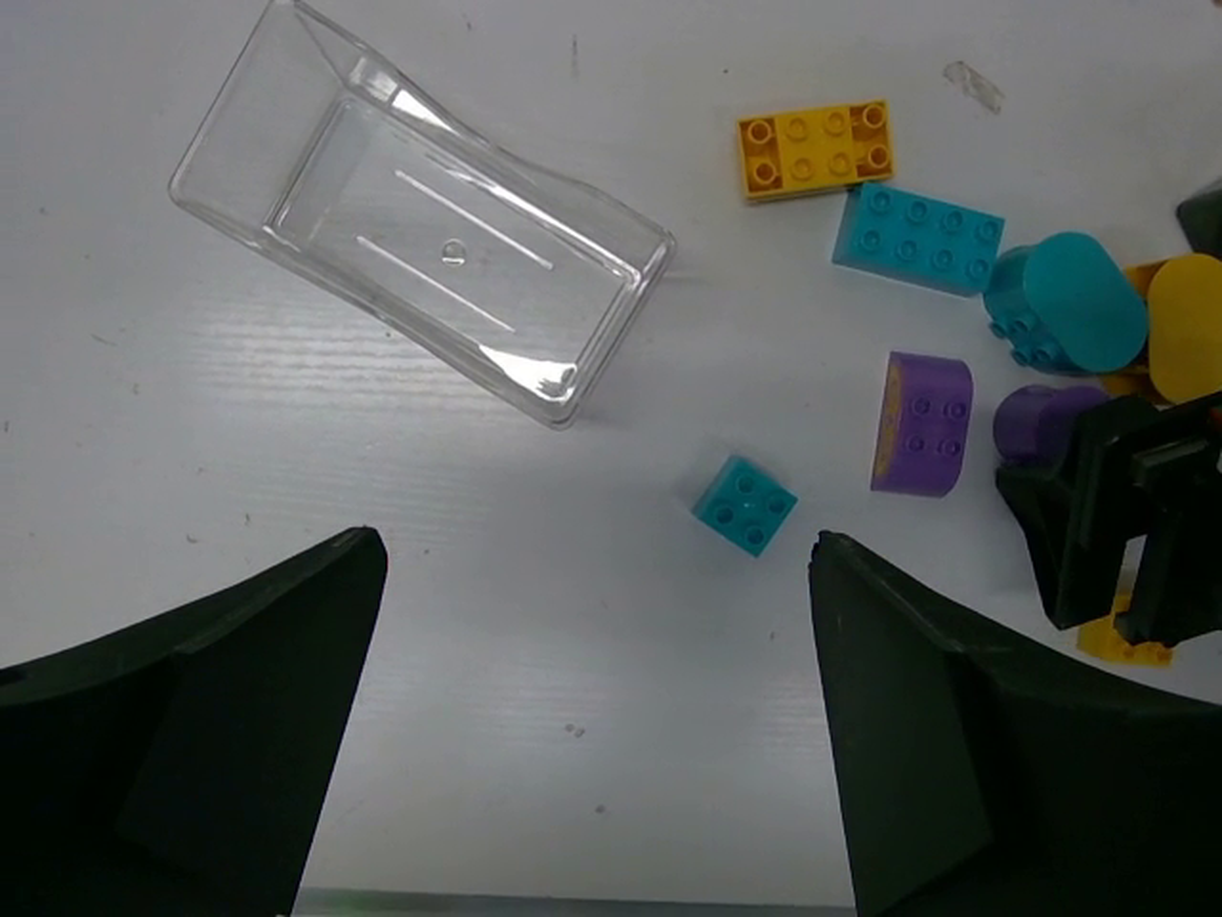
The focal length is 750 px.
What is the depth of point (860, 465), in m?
0.337
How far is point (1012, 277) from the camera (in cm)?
31.0
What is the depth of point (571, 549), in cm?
33.4
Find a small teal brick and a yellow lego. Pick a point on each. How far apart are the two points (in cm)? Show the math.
Small teal brick: pixel (905, 237), depth ≈ 30.6 cm
Yellow lego: pixel (808, 151), depth ≈ 30.5 cm
Offset in the image plane ≈ 5.3 cm
Depth offset = 30.6 - 30.5 = 0.1 cm
Straight-line distance = sqrt(offset in the image plane^2 + depth offset^2) = sqrt(5.3^2 + 0.1^2) = 5.3 cm
